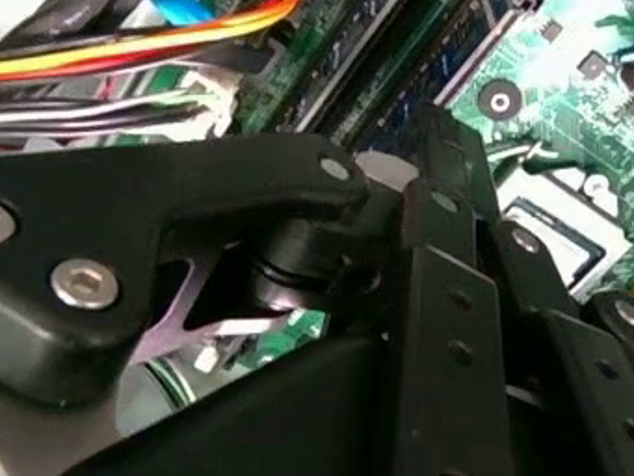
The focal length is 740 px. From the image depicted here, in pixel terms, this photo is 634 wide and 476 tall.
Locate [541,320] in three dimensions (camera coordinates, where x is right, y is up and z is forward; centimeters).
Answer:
(3.2, -1.2, 10.3)

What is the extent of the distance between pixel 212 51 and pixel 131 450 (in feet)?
0.335

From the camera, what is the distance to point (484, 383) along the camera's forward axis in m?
0.082

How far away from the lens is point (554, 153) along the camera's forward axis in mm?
200

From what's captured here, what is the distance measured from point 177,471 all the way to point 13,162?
4.4cm

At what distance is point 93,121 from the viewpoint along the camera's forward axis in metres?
0.158

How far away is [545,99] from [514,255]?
87mm

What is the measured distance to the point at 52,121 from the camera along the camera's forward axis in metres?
0.154

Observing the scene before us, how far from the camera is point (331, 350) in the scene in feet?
0.289

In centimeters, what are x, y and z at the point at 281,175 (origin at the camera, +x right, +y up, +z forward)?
(-0.5, 0.9, 11.1)

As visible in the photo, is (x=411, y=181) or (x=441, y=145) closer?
(x=411, y=181)

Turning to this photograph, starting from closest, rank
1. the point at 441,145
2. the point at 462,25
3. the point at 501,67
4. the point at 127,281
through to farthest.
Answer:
the point at 127,281
the point at 441,145
the point at 462,25
the point at 501,67

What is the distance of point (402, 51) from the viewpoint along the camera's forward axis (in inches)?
7.23

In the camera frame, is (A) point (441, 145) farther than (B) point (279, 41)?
No

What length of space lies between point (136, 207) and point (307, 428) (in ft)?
0.113

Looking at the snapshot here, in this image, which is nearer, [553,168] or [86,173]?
[86,173]

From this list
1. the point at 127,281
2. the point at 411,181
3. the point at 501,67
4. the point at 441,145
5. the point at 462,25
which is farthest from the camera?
the point at 501,67

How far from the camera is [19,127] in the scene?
152 mm

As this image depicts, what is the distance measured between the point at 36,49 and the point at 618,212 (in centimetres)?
16.1

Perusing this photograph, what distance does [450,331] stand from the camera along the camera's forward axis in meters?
0.088

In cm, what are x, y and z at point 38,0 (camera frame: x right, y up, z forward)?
(-7.7, 6.6, 20.7)

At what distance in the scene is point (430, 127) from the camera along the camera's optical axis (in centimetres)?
15.4

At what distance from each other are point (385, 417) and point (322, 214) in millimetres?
44
